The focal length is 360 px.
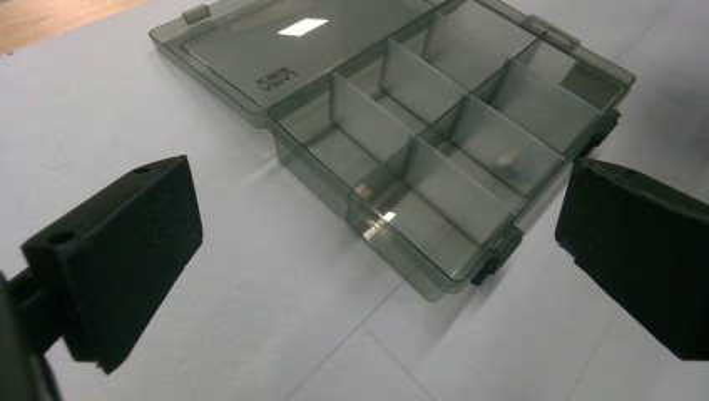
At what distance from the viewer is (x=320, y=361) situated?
171 millimetres

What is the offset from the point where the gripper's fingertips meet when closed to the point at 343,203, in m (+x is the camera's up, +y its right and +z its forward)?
(-0.006, -0.010, 0.084)

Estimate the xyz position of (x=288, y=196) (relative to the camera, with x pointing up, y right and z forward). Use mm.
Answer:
(3, -39, 215)

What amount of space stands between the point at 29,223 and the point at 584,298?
0.302 metres

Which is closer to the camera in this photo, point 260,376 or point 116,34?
point 260,376

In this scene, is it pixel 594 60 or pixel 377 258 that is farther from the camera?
pixel 594 60

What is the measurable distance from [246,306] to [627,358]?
0.195m

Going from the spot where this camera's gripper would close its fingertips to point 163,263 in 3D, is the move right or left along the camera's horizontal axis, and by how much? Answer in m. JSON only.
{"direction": "left", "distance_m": 0.044}

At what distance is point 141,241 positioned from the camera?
0.068 meters

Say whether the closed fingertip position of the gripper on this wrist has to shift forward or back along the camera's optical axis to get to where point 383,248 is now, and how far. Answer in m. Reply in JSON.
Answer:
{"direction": "forward", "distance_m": 0.086}

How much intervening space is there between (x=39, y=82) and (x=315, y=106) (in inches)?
7.29

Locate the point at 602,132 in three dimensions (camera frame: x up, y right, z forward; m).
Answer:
(0.041, 0.149, 0.216)

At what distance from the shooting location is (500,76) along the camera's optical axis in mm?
233

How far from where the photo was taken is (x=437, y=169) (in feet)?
0.635

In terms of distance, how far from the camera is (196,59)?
10.34 inches

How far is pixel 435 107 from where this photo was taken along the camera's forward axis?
0.235 metres

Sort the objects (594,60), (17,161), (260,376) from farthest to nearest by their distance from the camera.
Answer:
(594,60), (17,161), (260,376)

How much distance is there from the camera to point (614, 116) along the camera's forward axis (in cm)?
21.6

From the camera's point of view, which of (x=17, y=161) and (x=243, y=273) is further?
(x=17, y=161)

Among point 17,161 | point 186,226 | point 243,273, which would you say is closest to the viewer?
point 186,226

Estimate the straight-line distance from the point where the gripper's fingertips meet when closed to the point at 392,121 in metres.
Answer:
0.099

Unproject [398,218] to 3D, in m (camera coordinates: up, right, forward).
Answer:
(-0.010, 0.026, 0.212)

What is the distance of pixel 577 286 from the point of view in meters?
0.201

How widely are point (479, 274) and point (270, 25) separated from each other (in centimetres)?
24.7

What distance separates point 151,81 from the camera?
0.252 m

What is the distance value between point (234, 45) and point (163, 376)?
0.228 m

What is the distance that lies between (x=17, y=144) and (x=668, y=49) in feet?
1.651
